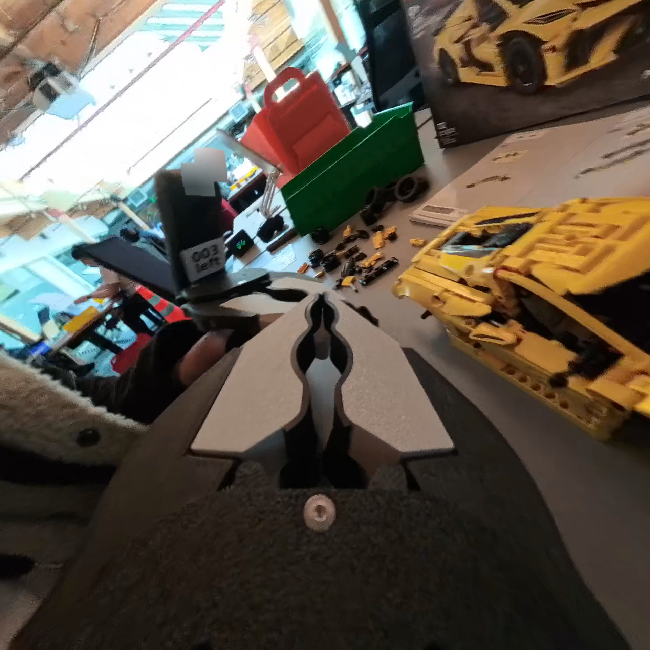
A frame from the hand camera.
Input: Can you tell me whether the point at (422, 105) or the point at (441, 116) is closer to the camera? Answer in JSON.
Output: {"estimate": "point at (441, 116)"}
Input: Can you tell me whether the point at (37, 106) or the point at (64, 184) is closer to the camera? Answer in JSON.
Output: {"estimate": "point at (37, 106)"}
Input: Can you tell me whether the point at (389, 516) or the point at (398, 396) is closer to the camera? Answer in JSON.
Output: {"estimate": "point at (389, 516)"}
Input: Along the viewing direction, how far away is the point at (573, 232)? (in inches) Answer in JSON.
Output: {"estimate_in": 5.9}
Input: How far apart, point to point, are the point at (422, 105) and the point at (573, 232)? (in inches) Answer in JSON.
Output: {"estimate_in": 78.7}
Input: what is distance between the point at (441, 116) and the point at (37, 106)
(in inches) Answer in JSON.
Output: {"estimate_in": 199.2}
